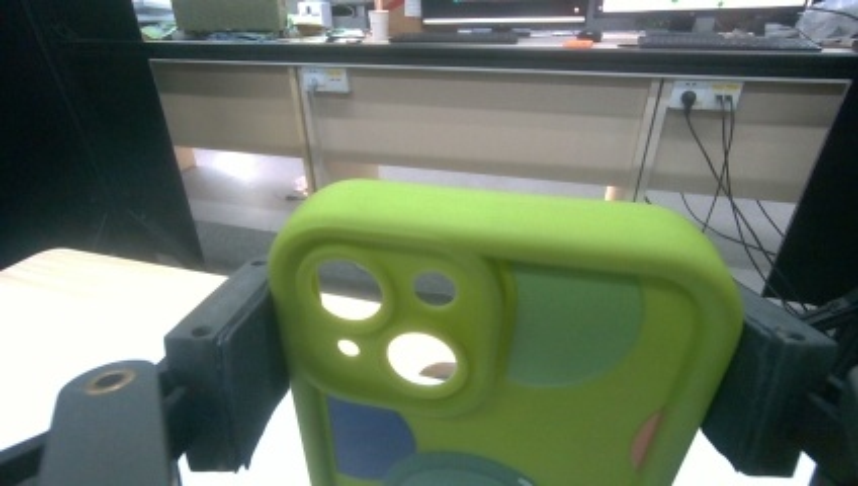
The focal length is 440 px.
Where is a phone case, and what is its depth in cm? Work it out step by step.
Location: (529, 367)
Edge pixels: (282, 333), (739, 333)
Apparent size = 739 - 282 = 457 px
True size ~ 7.8 cm
Depth = focal length * true size / apparent size = 440 * 7.8 / 457 = 7.5 cm
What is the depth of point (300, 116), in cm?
160.6
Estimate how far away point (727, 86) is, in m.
1.190
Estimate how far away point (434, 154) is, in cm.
157.6
